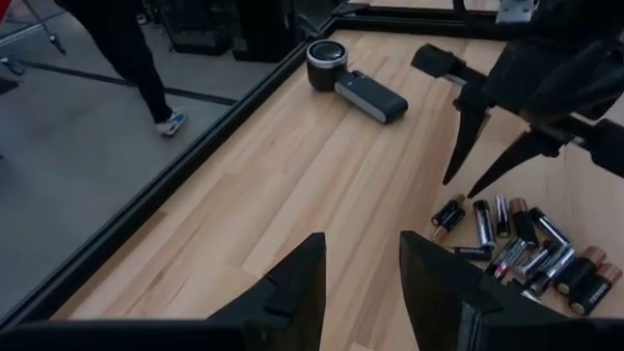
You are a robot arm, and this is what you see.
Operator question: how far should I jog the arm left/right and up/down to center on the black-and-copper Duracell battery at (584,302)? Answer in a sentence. Jog 17.4 cm right and 10.2 cm down.
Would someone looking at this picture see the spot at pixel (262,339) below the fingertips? Yes.
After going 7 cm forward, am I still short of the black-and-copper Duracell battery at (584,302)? Yes
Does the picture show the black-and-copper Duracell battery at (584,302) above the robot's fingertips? No.
